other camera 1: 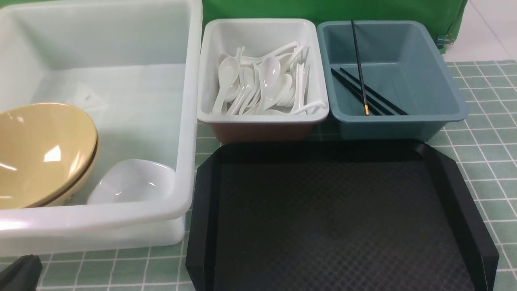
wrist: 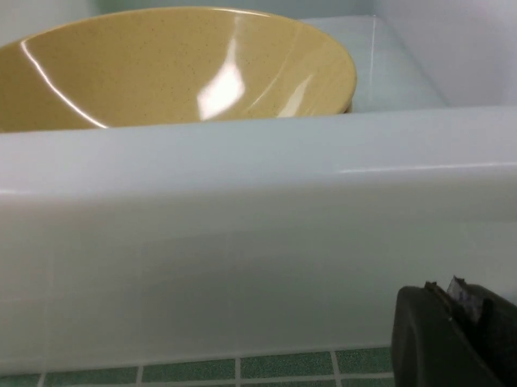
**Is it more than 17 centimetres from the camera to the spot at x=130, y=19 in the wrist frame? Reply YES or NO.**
YES

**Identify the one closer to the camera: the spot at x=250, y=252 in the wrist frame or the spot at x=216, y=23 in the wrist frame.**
the spot at x=250, y=252 in the wrist frame

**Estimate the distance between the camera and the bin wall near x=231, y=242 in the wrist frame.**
about 15.2 centimetres

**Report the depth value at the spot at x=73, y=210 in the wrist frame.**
about 13.5 centimetres

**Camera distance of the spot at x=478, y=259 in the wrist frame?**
about 16.7 centimetres

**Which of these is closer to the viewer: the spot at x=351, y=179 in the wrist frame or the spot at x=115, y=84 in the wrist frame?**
the spot at x=351, y=179 in the wrist frame

